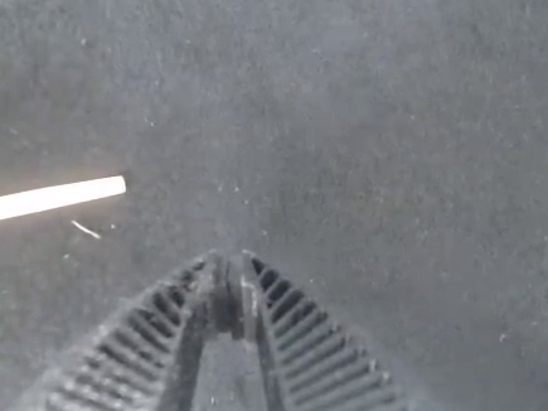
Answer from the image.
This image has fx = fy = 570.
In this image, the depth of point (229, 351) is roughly 6.0 inches.
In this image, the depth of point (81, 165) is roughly 6.0 inches.
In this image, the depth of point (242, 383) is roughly 6.0 inches.
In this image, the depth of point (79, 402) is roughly 3.5 inches.
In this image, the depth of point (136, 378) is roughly 3.7 inches.
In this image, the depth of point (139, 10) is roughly 6.0 inches.
